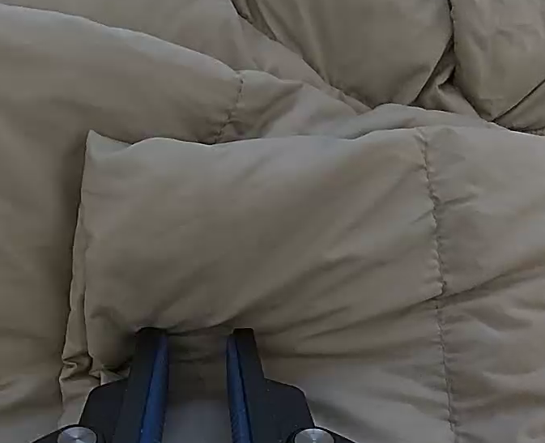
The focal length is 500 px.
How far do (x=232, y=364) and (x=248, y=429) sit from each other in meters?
0.019

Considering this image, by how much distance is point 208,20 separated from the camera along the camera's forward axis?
124mm

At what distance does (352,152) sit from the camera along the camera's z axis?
0.119 meters

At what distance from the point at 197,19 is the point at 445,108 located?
0.085 meters

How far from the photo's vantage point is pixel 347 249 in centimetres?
11.3

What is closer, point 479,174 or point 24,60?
point 24,60

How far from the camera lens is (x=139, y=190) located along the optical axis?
3.99 inches

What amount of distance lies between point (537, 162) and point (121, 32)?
0.429ft

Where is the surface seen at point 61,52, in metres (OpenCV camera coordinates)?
(-0.045, -0.037, 0.097)

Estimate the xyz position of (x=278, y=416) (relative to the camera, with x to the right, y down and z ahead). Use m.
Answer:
(0.002, 0.035, 0.086)

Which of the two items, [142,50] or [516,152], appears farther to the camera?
[516,152]

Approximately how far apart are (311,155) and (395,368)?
55 mm

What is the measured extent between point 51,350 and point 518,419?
12.0 cm

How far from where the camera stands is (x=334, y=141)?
4.78 inches

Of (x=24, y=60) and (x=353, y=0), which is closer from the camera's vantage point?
(x=24, y=60)

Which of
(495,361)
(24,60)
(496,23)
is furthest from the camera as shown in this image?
(496,23)

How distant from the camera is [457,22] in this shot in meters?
0.151

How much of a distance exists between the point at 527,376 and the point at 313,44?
11.2 cm

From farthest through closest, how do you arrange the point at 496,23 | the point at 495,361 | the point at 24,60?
the point at 496,23 → the point at 495,361 → the point at 24,60

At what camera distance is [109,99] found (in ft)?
0.338

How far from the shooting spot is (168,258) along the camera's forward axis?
0.334ft

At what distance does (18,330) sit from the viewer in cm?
9.5

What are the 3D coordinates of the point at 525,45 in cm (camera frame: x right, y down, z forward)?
(9.4, -6.2, 15.8)
